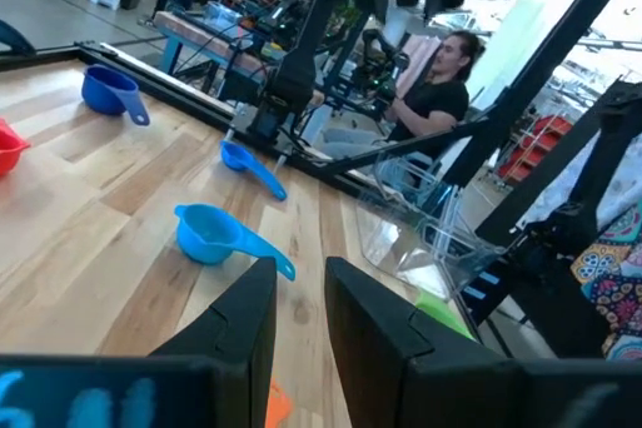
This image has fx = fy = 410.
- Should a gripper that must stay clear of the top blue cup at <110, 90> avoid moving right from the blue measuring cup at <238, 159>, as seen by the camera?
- no
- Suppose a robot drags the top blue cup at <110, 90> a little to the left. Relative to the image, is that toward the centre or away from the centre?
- away from the centre
